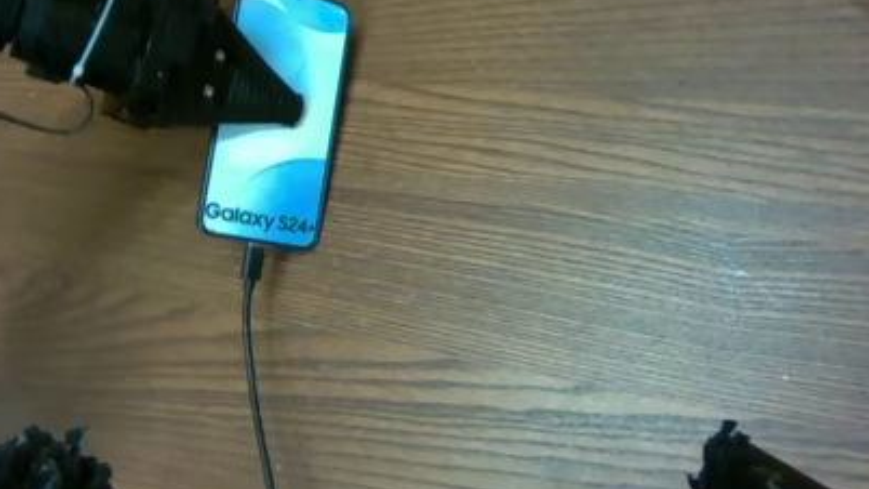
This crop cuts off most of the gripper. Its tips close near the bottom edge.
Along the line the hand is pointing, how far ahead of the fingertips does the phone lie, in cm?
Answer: 33.0 cm
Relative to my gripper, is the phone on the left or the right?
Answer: left
